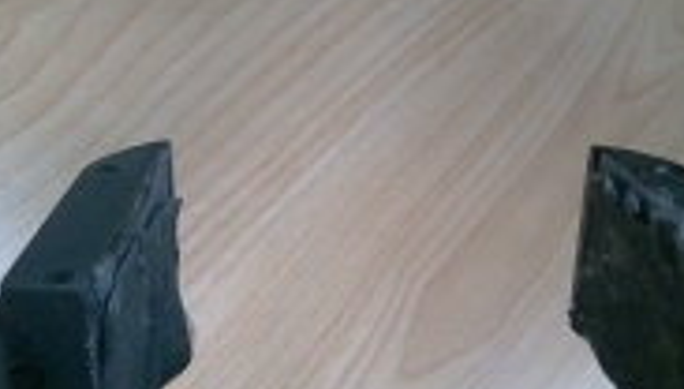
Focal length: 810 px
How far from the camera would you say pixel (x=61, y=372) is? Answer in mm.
72 mm
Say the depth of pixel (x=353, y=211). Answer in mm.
216 mm
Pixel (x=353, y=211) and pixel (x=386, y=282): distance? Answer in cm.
2.1 cm
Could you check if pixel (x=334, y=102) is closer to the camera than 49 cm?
yes
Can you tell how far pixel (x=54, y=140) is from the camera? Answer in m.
0.191 m
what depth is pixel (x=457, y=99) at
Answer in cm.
24.5 cm
